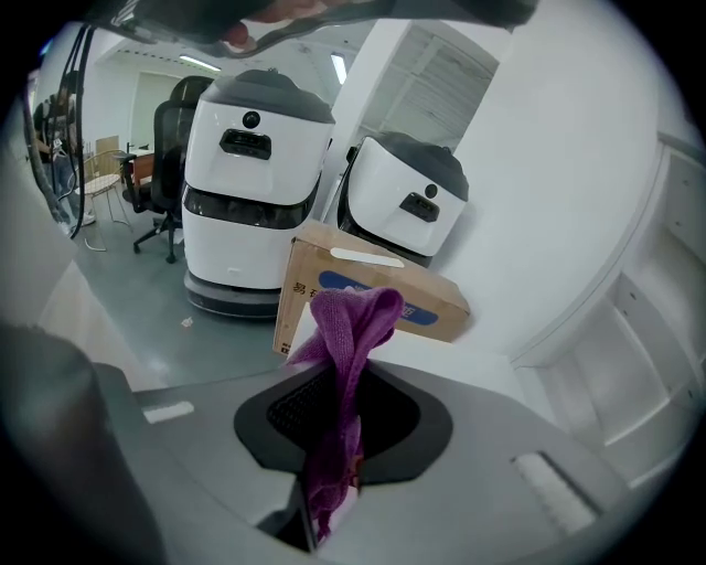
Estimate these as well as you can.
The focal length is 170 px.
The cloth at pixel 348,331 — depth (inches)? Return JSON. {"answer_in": 3.9}
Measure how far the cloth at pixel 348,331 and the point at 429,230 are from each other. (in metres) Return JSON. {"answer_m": 0.683}
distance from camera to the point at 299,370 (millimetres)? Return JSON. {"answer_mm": 83}
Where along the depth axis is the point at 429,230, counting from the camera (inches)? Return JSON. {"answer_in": 25.6}
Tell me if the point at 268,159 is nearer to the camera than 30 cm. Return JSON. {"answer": false}
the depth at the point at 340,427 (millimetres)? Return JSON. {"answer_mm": 89}
